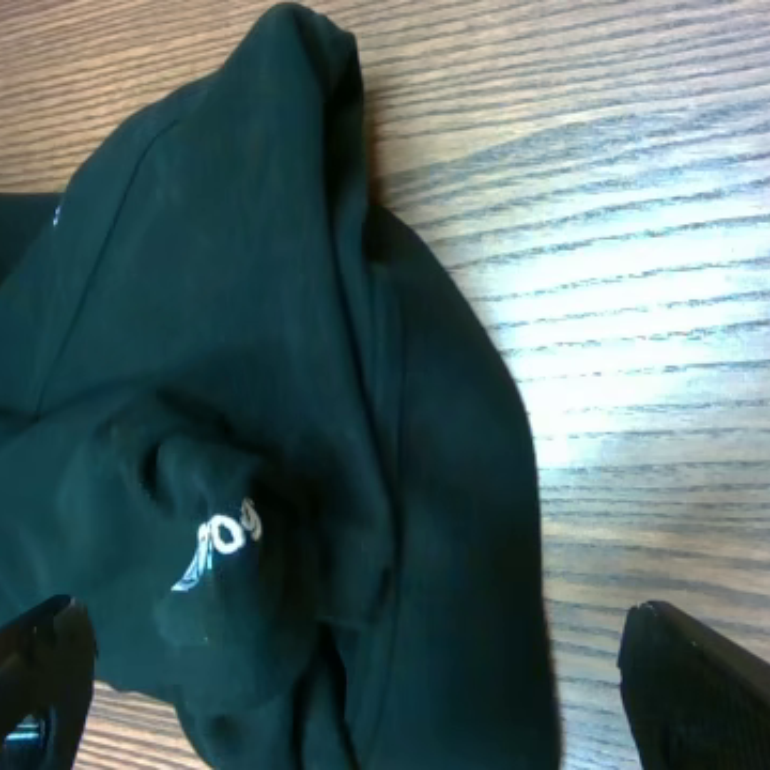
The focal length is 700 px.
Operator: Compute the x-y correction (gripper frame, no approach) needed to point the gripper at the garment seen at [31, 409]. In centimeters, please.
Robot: Left 11.8 cm, down 4.2 cm
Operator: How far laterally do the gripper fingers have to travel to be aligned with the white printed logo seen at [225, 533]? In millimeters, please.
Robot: Left 31 mm
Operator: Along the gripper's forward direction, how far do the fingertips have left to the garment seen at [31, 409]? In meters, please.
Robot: Roughly 0.151 m
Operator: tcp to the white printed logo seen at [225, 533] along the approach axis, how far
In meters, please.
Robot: Roughly 0.063 m
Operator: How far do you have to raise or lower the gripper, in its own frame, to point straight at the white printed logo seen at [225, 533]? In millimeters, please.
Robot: Down 30 mm
